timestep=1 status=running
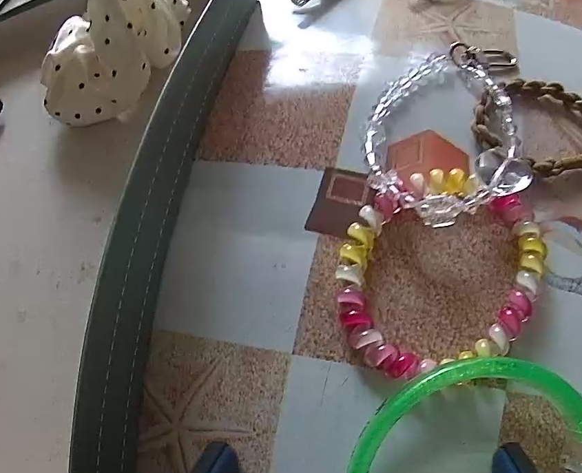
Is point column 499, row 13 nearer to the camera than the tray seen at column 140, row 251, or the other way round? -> The tray seen at column 140, row 251.
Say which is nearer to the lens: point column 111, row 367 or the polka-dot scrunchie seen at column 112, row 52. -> Point column 111, row 367.
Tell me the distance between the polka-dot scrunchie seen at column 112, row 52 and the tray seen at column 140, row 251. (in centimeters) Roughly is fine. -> Roughly 8 cm.
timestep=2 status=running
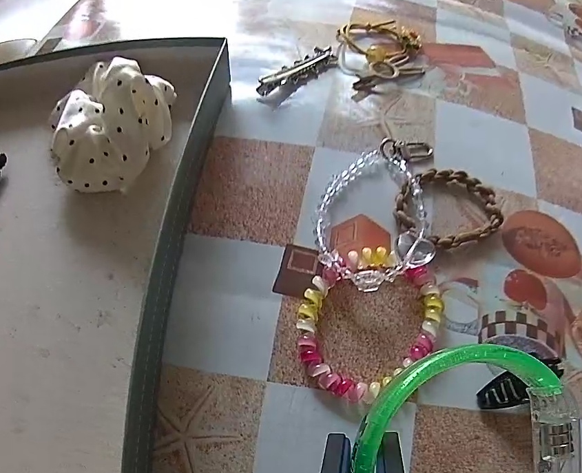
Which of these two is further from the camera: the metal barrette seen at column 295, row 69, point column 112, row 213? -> The metal barrette seen at column 295, row 69.
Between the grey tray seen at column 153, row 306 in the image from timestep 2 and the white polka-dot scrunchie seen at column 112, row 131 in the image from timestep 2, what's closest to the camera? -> The grey tray.
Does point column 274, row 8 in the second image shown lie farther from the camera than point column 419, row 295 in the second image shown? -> Yes.
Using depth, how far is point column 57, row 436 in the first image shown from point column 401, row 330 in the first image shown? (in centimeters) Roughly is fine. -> Roughly 12 cm.
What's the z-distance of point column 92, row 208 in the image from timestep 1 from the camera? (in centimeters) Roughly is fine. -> Roughly 15 cm.
